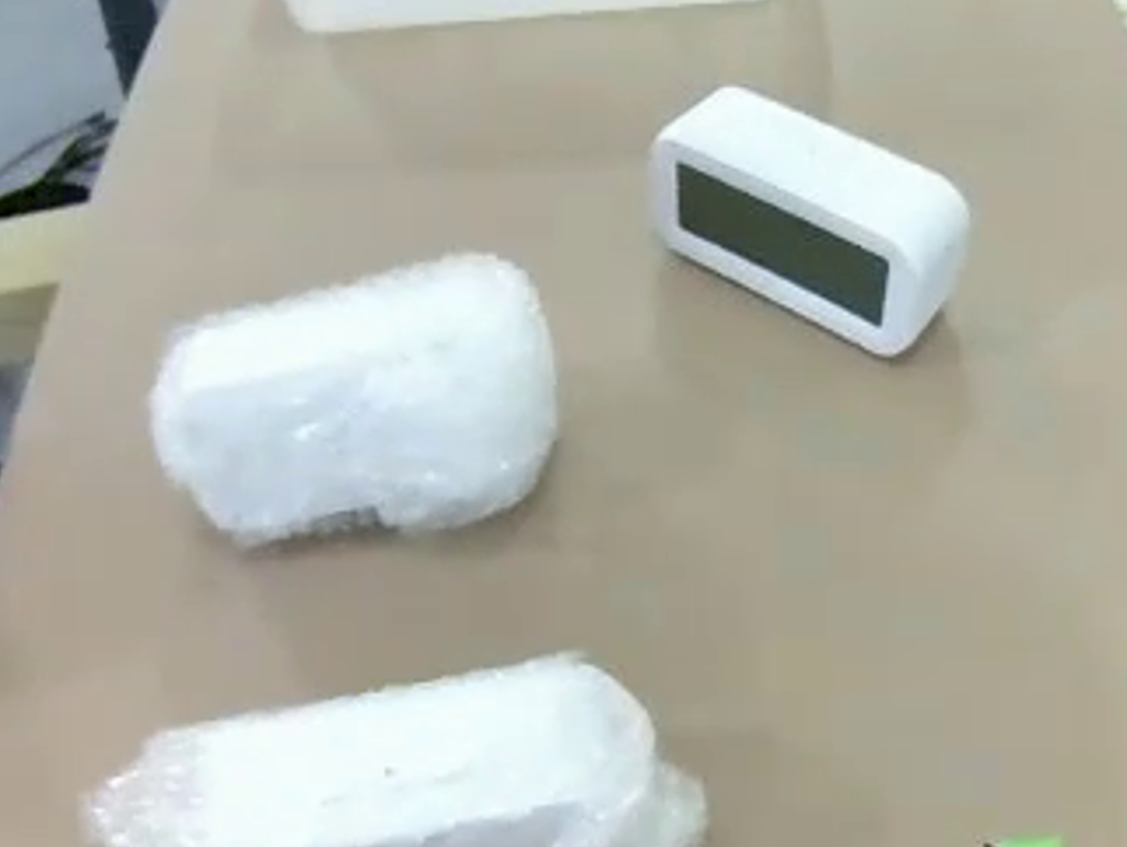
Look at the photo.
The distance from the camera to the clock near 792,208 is 509 mm.
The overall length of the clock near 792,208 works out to 140 mm.
